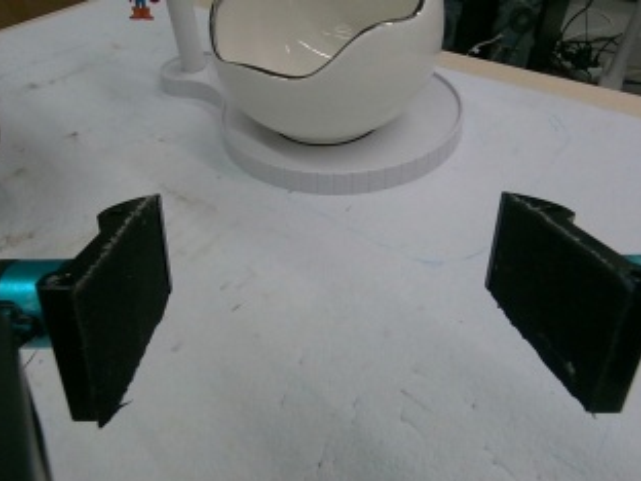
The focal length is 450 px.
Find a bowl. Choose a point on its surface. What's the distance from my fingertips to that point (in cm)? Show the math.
Where the fingertips would meet: pixel (328, 272), depth ≈ 11.2 cm
Bowl: pixel (288, 44), depth ≈ 30.8 cm
Forward = object depth - fingertip depth = 30.8 - 11.2 = 19.6 cm
Right of the fingertips ≈ -1.2 cm
Down from the fingertips ≈ -14.6 cm
Distance = √(forward² + right² + down²) = √(19.6² + (-1.2)² + (-14.6)²) = 24.5 cm
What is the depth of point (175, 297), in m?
0.217
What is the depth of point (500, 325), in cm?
19.2
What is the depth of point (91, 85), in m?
0.403
